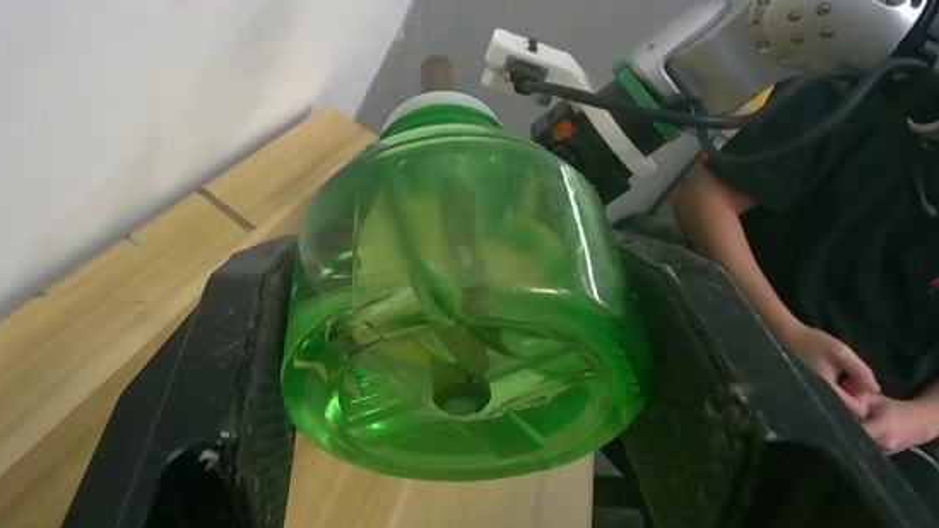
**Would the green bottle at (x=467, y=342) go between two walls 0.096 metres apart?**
Yes

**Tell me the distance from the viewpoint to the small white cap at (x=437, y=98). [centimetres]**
11.3 centimetres

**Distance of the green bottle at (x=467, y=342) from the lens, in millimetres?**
73 millimetres

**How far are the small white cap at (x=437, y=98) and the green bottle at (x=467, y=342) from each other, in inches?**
2.0 inches

